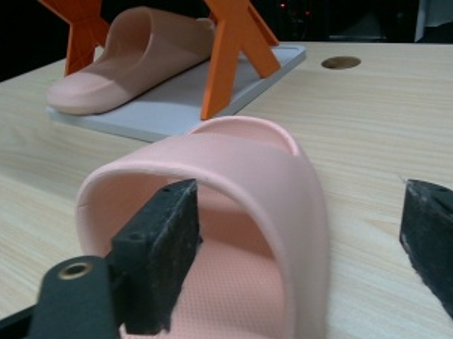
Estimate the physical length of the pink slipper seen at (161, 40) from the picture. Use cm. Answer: Approximately 20.2 centimetres.
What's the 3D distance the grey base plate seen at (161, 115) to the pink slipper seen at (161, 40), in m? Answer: Approximately 0.123 metres.
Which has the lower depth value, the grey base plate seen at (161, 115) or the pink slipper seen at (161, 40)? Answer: The grey base plate.
